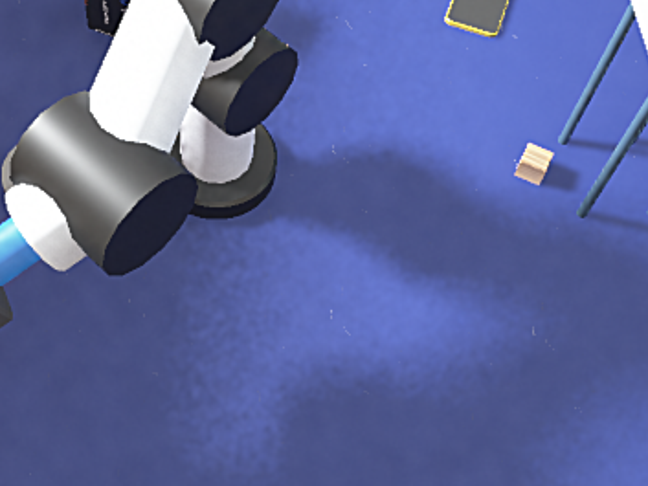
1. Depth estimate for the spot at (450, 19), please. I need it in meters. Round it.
1.32m
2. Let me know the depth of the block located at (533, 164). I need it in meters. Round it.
1.19m
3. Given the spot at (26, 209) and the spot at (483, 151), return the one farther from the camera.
The spot at (483, 151)
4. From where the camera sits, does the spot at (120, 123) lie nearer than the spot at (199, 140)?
Yes
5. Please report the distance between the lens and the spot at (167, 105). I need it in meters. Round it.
0.81m
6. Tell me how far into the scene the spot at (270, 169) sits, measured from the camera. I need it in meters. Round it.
1.14m
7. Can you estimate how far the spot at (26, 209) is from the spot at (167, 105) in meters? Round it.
0.14m
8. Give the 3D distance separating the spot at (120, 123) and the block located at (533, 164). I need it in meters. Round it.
0.57m
